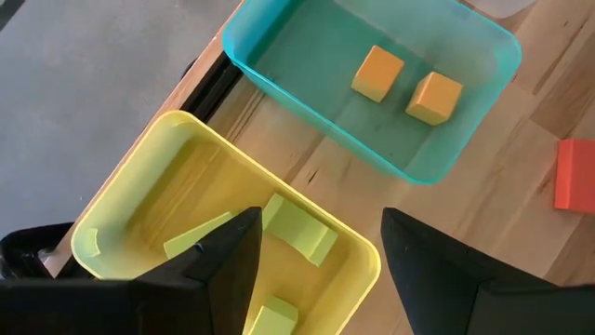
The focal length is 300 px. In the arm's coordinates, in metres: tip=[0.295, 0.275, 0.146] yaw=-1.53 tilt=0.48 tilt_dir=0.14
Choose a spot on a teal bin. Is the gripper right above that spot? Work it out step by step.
Teal bin: pixel (465, 121)
Where the gripper would land: (323, 216)
Offset right in the picture: about 0.109 m
Offset up in the picture: about 0.070 m
Picture right, in the arm's axes = (cos(yaw), sin(yaw)) = (cos(-1.53), sin(-1.53)) = (0.041, -0.999)
Picture up, in the arm's axes = (-sin(yaw), cos(yaw)) = (0.999, 0.041)
Move = offset right * picture right + offset up * picture up = 0.109 * (0.041, -0.999) + 0.070 * (0.999, 0.041) = (0.074, -0.106) m
Target = tip + move = (0.295, 0.275) + (0.074, -0.106) = (0.369, 0.169) m
Length of the move = sqrt(0.074^2 + (-0.106)^2) = 0.129 m
Lined up (within 0.02 m)? 0.129 >= 0.02, so no
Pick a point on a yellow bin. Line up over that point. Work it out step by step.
Yellow bin: pixel (130, 201)
Where the gripper would land: (323, 216)
Offset right in the picture: about -0.154 m
Offset up in the picture: about 0.011 m
Picture right, in the arm's axes = (cos(yaw), sin(yaw)) = (cos(-1.53), sin(-1.53)) = (0.041, -0.999)
Picture up, in the arm's axes = (-sin(yaw), cos(yaw)) = (0.999, 0.041)
Move = offset right * picture right + offset up * picture up = -0.154 * (0.041, -0.999) + 0.011 * (0.999, 0.041) = (0.005, 0.154) m
Target = tip + move = (0.295, 0.275) + (0.005, 0.154) = (0.300, 0.429) m
Length of the move = sqrt(0.005^2 + 0.154^2) = 0.154 m
Lined up before the move (within 0.02 m)? 0.154 >= 0.02, so no
